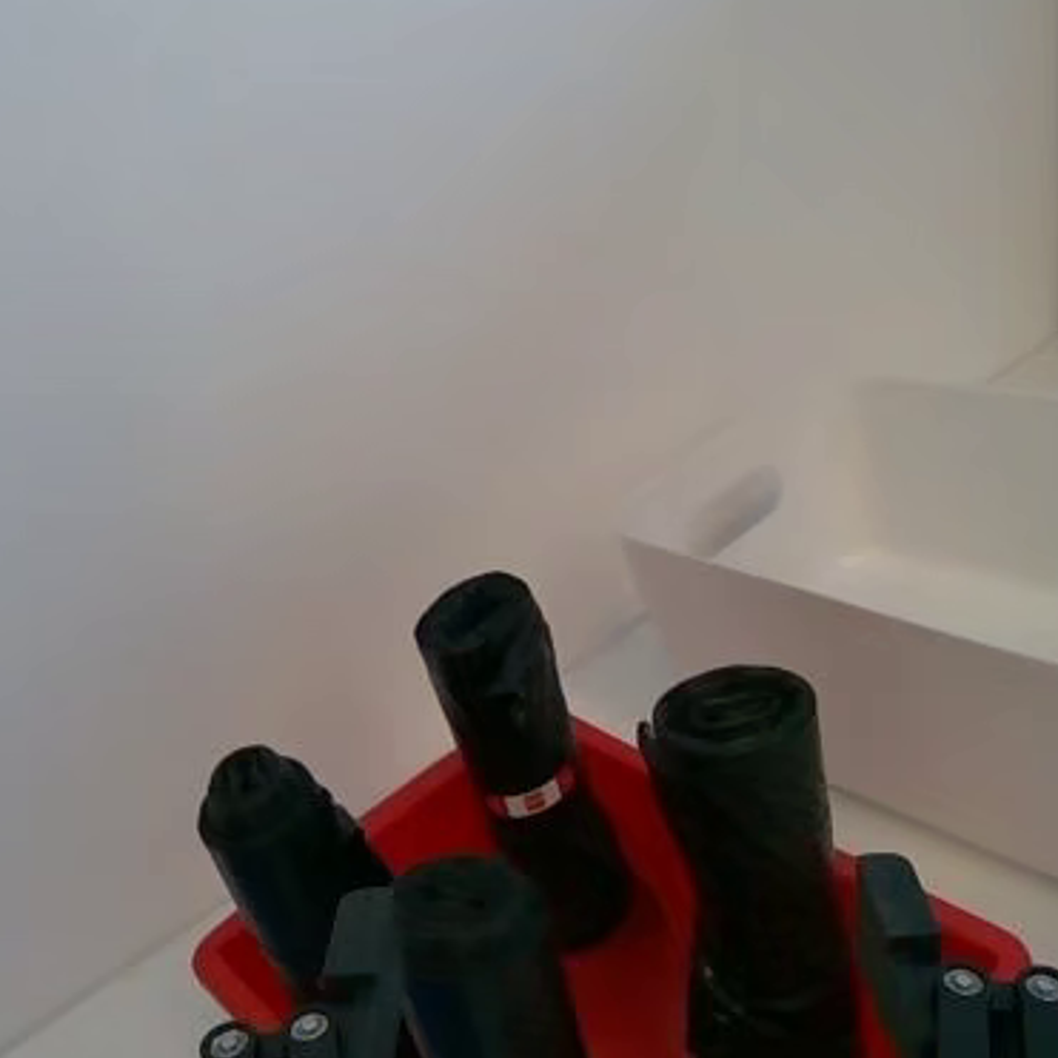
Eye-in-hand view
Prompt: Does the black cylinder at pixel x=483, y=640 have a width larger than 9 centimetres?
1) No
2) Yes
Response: 1)

